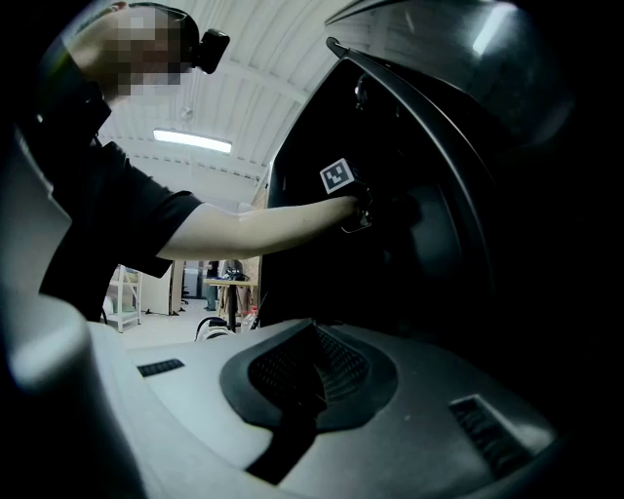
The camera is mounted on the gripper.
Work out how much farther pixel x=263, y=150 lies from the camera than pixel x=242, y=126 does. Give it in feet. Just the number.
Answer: 1.6
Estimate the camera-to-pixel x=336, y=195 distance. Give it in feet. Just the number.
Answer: 1.1
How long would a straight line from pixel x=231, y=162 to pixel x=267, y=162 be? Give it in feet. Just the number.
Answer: 2.2
